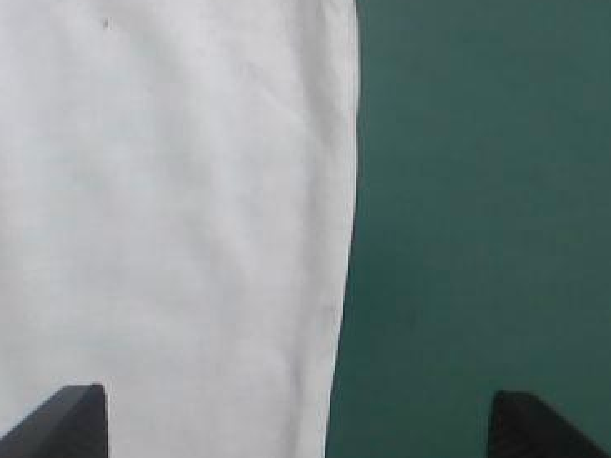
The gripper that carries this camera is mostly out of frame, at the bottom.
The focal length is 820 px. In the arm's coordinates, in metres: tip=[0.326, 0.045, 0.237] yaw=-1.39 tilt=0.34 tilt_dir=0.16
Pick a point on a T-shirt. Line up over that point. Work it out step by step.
T-shirt: at (59, 170)
Where the gripper would land: (287, 318)
Offset right in the image ≈ -0.076 m
Offset up in the image ≈ 0.046 m
Image right, in the arm's axes = (cos(yaw), sin(yaw)) = (cos(-1.39), sin(-1.39)) = (0.180, -0.984)
Image up, in the arm's axes = (-sin(yaw), cos(yaw)) = (0.984, 0.180)
Move = offset right × image right + offset up × image up = -0.076 × (0.180, -0.984) + 0.046 × (0.984, 0.180) = (0.032, 0.083) m
New position = tip + move = (0.326, 0.045) + (0.032, 0.083) = (0.358, 0.128) m
Distance to move = √(0.032² + 0.083²) = 0.089 m
Lined up to begin with (within 0.02 m)? 0.089 ≥ 0.02, so no
